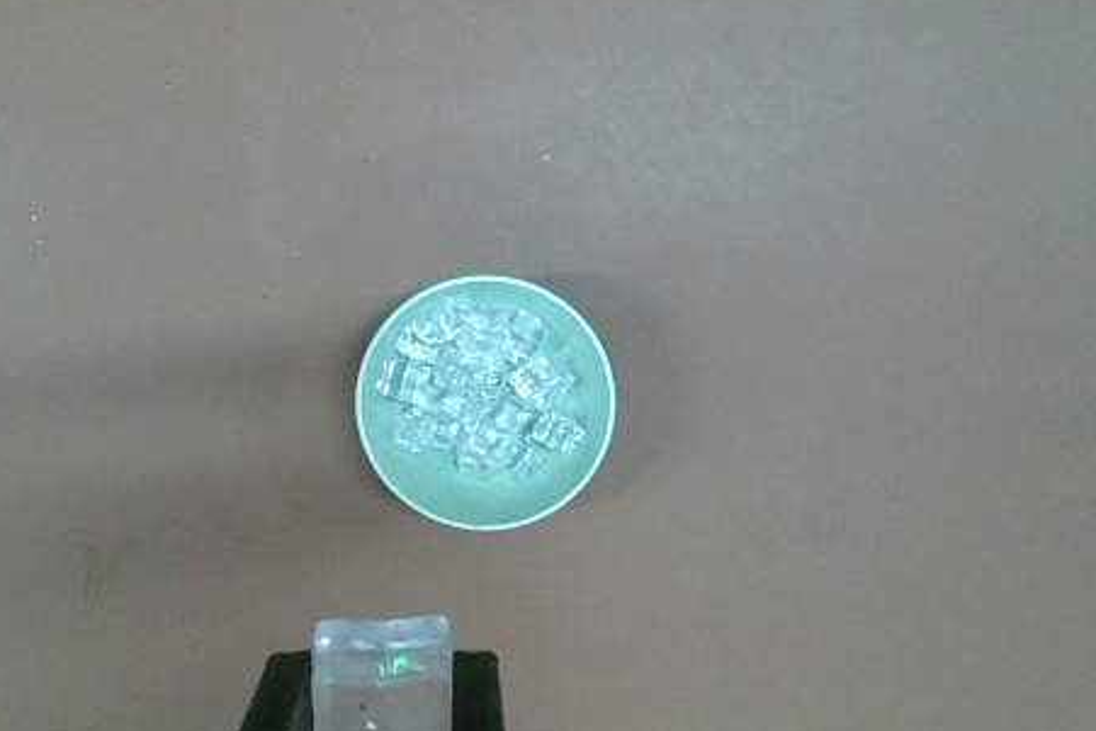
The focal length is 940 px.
Question: how wide the green bowl is (millimeters)?
Answer: 135 mm.

Question: closer to camera: the green bowl or the ice at column 380, row 671?
Answer: The ice.

